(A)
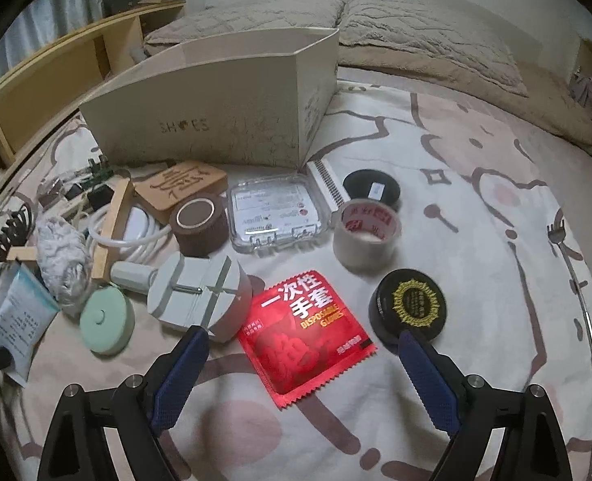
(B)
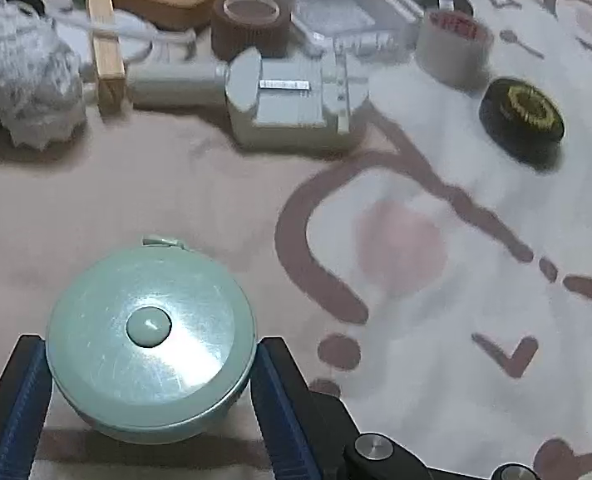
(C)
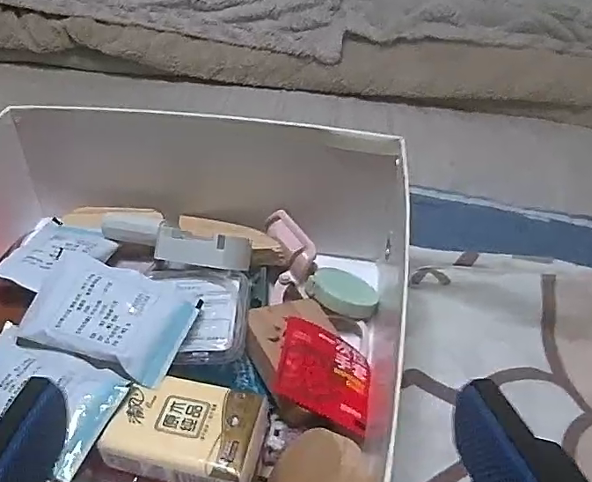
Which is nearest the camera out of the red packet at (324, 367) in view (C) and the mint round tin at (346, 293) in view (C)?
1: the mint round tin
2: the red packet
2
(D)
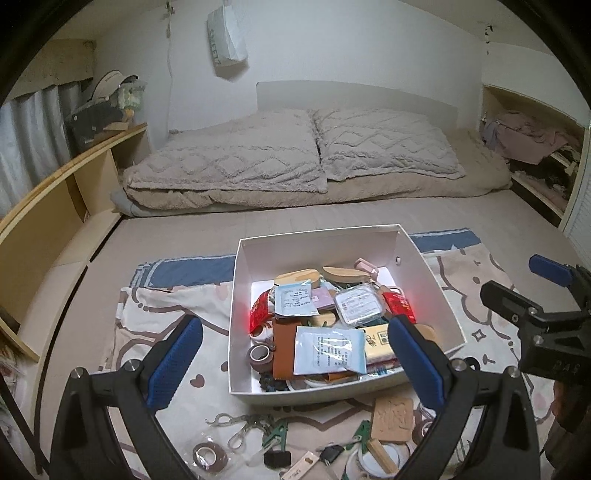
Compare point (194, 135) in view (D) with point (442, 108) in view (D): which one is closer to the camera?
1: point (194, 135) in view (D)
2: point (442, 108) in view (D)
1
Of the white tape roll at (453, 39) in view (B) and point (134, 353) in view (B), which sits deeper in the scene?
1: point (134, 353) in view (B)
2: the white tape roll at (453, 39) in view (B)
2
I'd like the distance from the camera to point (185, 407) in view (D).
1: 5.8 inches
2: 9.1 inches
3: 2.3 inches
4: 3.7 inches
2
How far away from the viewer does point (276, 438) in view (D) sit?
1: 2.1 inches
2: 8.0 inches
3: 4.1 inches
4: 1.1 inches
2
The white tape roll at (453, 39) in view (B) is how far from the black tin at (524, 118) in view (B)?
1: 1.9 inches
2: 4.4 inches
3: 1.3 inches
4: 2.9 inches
1
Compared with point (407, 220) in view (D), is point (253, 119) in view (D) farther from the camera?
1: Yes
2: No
1
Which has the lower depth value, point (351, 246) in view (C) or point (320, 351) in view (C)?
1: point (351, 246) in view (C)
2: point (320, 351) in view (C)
2
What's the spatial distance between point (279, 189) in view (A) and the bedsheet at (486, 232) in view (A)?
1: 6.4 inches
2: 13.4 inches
1
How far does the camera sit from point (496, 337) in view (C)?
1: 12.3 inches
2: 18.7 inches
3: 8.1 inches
1
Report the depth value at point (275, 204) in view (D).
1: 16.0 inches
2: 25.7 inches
2
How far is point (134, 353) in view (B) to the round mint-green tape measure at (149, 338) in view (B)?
0.2 inches
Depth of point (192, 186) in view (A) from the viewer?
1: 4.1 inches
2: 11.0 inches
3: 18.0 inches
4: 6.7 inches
4
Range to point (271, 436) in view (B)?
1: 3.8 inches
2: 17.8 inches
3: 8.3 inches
1
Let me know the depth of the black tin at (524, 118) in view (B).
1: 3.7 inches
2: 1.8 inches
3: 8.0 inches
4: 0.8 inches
3
